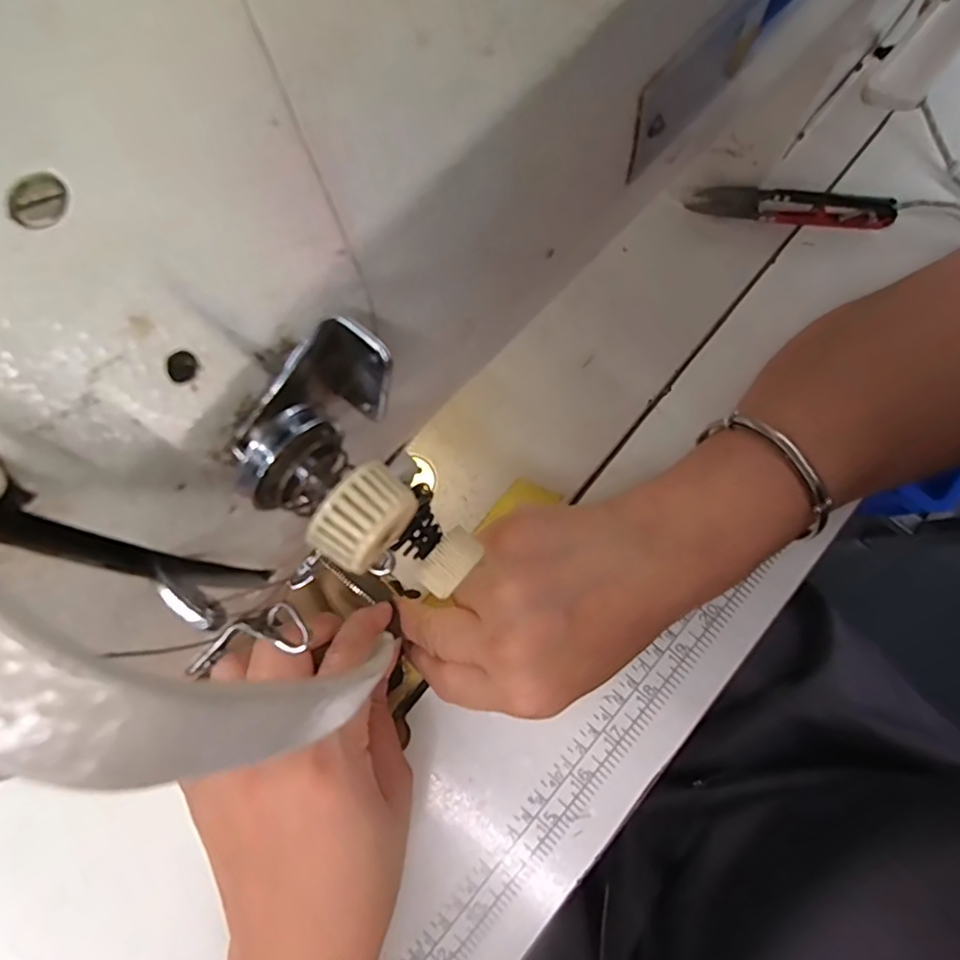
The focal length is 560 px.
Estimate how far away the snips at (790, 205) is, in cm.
30.1
